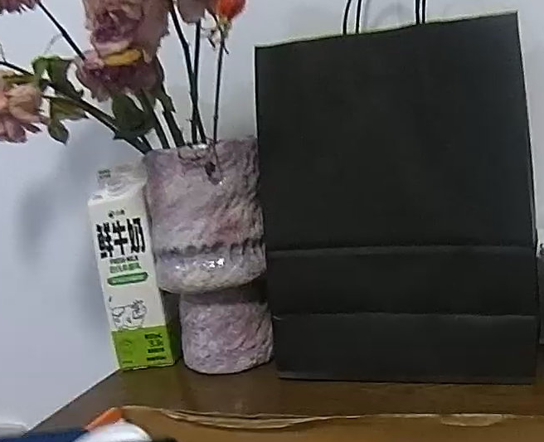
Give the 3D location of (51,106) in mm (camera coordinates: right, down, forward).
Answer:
(-236, -128, 621)

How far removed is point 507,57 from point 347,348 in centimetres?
30.6

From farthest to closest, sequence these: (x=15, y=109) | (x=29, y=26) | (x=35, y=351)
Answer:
1. (x=35, y=351)
2. (x=29, y=26)
3. (x=15, y=109)

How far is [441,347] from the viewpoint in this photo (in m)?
0.54

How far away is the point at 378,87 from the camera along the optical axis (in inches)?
21.35

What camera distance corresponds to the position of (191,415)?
15.31 inches

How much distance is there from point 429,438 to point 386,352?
238 mm

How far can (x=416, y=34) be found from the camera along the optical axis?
0.52 m

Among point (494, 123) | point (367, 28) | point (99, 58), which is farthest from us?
point (367, 28)

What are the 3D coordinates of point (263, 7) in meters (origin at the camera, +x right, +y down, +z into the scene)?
(-0.019, -0.248, 0.690)

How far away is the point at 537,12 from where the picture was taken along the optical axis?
56.6 cm

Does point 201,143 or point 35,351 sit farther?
point 35,351

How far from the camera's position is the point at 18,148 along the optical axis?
0.89m

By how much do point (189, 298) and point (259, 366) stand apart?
0.11 metres

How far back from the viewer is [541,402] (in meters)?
0.47

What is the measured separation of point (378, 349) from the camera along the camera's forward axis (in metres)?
0.56

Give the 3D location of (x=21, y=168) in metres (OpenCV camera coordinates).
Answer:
(-0.383, -0.094, 0.891)

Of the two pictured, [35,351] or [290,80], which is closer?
[290,80]

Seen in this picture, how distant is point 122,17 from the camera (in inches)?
20.31

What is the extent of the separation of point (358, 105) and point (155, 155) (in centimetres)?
21.2

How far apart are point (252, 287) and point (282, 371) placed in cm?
9.7

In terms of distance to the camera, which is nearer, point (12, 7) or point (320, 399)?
point (320, 399)

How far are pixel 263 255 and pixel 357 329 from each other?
0.430 feet
